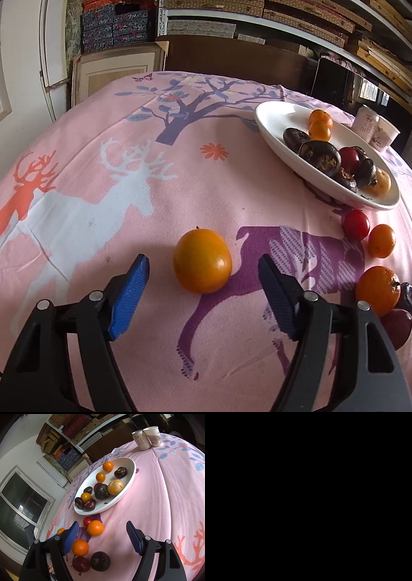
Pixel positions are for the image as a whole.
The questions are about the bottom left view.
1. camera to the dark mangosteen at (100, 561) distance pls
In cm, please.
About 11.2cm.
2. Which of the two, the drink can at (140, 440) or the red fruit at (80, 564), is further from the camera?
The drink can is further.
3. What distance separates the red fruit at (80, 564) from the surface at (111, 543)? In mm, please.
That's roughly 79mm.
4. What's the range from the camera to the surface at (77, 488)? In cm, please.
48.9cm or so.
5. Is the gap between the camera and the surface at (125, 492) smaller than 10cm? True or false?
false
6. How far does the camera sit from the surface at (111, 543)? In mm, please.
The camera is 143mm from the surface at (111, 543).
